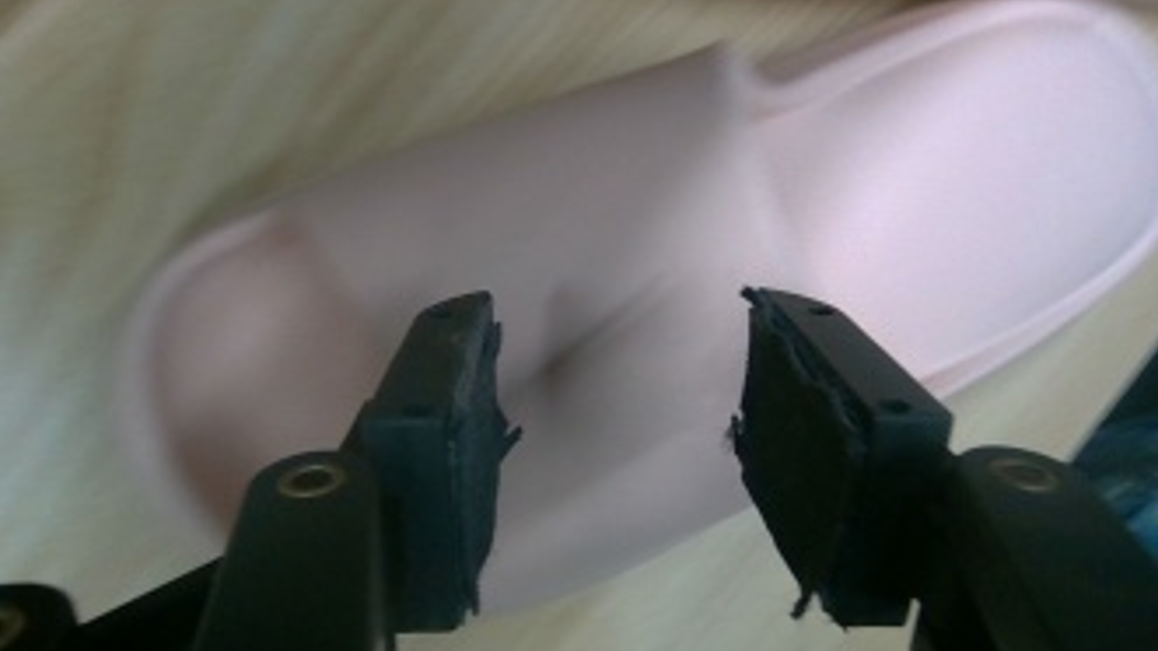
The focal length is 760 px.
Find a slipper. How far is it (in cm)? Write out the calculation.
Location: (925, 173)
Edge pixels: (588, 87), (733, 511)
Size in pixels = √((733 - 588)² + (511 - 87)²) = 448 px
True size ≈ 11.3 cm
Depth = focal length × true size / size in pixels = 760 × 11.3 / 448 = 19.2 cm
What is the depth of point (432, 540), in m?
0.084
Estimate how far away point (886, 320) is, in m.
0.206
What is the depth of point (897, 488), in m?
0.081
